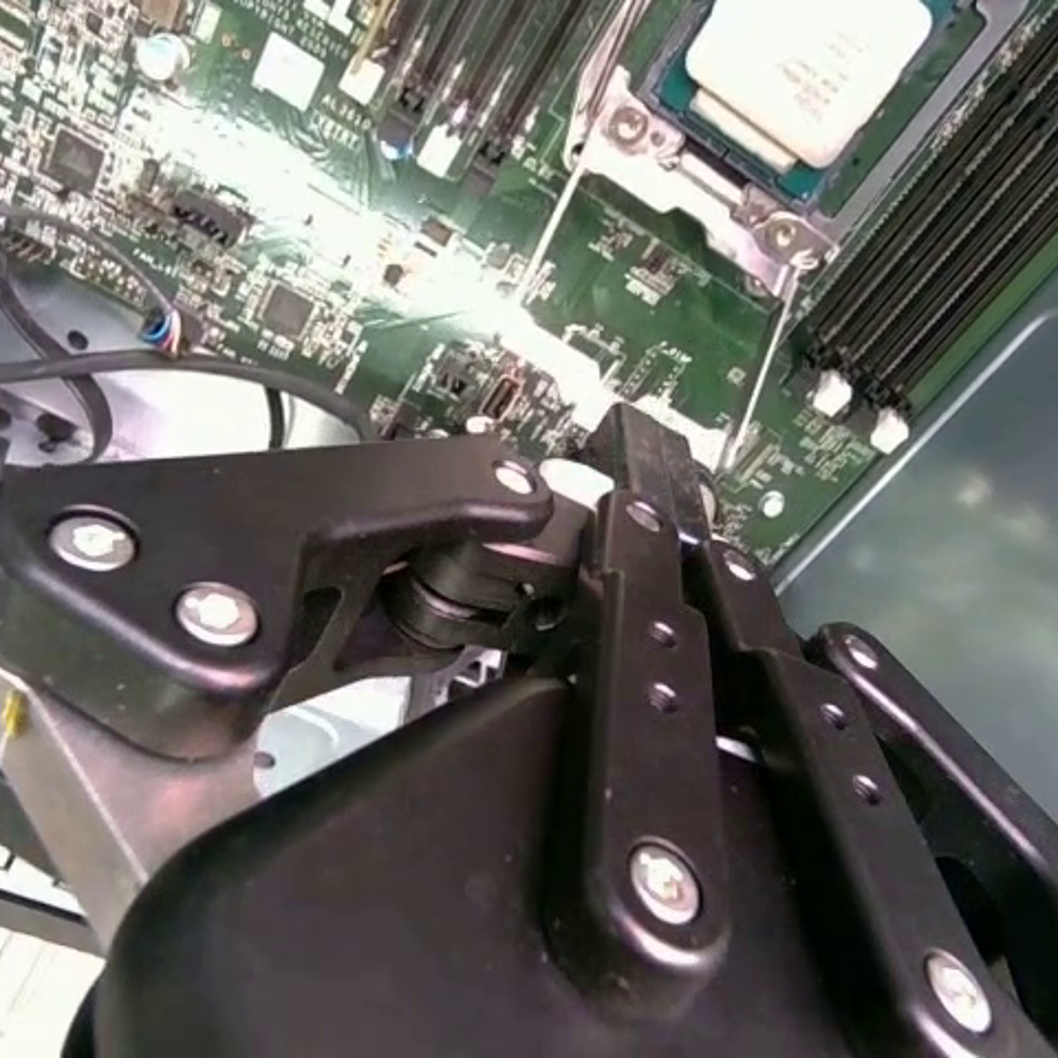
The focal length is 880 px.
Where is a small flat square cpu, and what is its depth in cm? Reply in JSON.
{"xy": [812, 65], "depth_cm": 19.2}
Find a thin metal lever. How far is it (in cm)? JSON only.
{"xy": [565, 208], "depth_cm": 21.6}
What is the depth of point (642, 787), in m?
0.07
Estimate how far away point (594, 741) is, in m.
0.07
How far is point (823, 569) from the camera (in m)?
0.26
